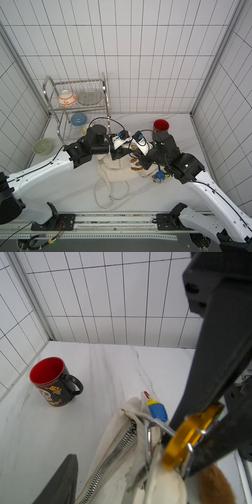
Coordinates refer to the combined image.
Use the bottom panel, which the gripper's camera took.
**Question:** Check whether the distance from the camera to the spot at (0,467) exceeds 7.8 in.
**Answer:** Yes

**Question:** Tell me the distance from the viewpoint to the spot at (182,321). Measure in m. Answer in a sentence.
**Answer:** The z-distance from the camera to the spot at (182,321) is 0.55 m.

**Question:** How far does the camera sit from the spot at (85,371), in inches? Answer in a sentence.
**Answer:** From where the picture was taken, the spot at (85,371) is about 20 in away.

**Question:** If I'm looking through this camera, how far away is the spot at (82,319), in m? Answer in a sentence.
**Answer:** Along the camera's viewing axis, the spot at (82,319) is 0.61 m out.

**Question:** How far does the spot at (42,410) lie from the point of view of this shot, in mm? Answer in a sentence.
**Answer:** Seen from the camera, the spot at (42,410) lies at a depth of 409 mm.

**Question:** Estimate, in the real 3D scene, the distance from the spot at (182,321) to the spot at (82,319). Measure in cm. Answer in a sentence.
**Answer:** In the real scene, the spot at (182,321) and the spot at (82,319) are separated by 40 cm, point to point.

